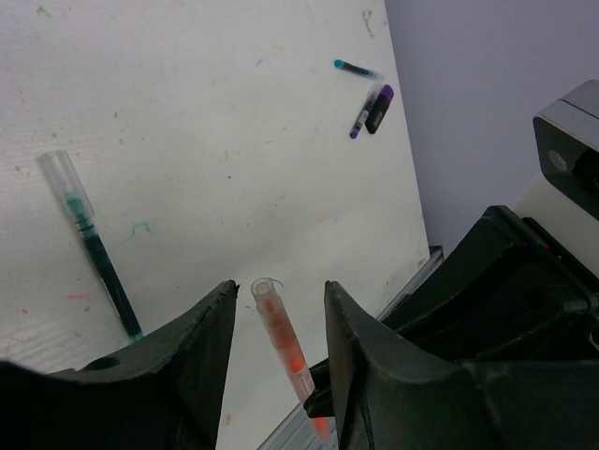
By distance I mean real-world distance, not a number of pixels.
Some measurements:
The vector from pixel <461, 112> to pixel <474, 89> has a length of 0.042 m.
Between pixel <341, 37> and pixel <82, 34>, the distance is 0.368 m.
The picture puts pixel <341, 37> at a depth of 0.516 m.
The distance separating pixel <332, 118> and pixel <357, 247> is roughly 0.177 m.
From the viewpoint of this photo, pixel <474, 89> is 0.648 m away.
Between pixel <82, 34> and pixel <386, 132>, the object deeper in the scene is pixel <386, 132>.
